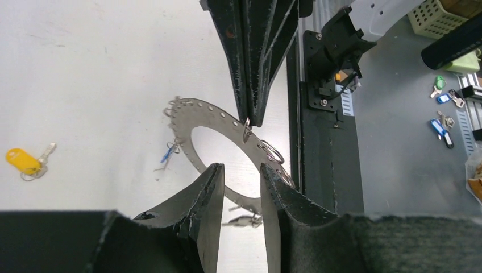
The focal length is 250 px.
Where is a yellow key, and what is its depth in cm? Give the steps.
Position in the image: (19, 158)
Edges: (7, 151), (37, 171)
Span in the image = √((37 - 7)² + (171 - 151)²) = 36 px
Real span ≈ 5.1 cm
Distance from the camera = focal length × real span / span in the image = 250 × 5.1 / 36 = 35.4 cm
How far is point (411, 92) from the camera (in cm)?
62.3
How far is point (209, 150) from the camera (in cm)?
42.8
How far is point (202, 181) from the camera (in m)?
0.11
